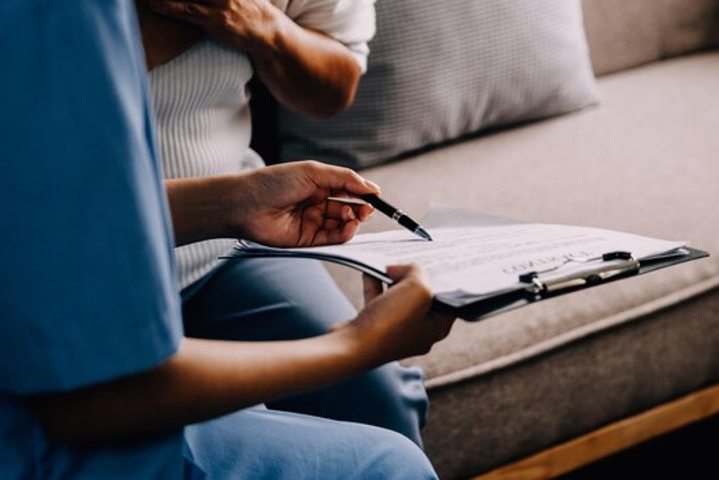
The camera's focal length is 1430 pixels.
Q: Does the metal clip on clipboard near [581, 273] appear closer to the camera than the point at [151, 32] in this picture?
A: Yes.
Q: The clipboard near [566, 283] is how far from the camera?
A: About 43 inches.
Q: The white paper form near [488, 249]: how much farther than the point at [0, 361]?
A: About 9 inches.
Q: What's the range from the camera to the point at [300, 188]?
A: About 51 inches.
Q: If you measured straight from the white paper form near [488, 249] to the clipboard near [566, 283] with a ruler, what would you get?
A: About 4 inches.
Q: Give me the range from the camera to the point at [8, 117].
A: About 35 inches.
